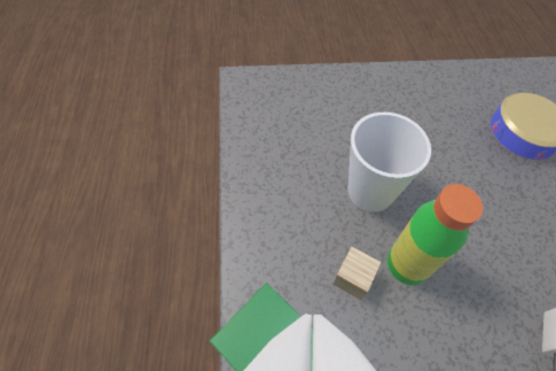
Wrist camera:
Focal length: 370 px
How far would my fingertips travel in a straight line to get to the cup seen at (385, 153)? Answer: 10.0 inches
Along the gripper's forward direction, how far do the fingertips have left to the can seen at (530, 125)? Answer: 11.2 inches
What two moves in the plane at right angles to the fingers would put the TCP in line with the can seen at (530, 125)? Answer: right by 9.9 inches, up by 3.0 inches
The block seen at (357, 273) left of the gripper? Answer: no
What lateral offset do the fingertips have to make up to be aligned with the bottle seen at (433, 234)? Answer: right by 3.4 inches
if the hand moves 10 inches straight ahead, does it still fall short of the block seen at (357, 273) Answer: no
